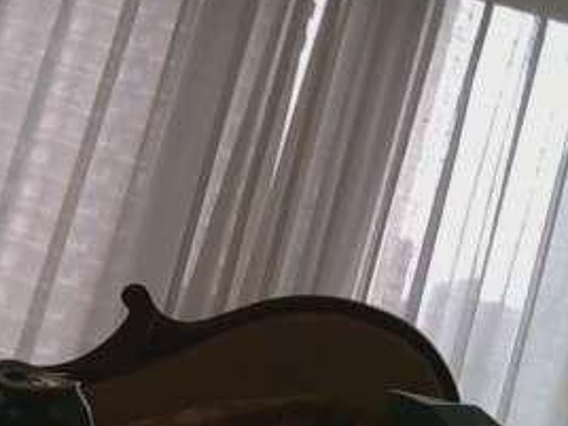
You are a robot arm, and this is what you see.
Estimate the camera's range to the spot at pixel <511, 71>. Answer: 107.5 in
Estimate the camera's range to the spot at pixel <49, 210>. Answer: 97.5 in
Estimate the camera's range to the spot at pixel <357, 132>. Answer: 104.4 in
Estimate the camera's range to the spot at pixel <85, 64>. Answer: 100.1 in
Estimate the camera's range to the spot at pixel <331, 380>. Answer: 73.1 in
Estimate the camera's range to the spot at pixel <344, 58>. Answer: 105.3 in
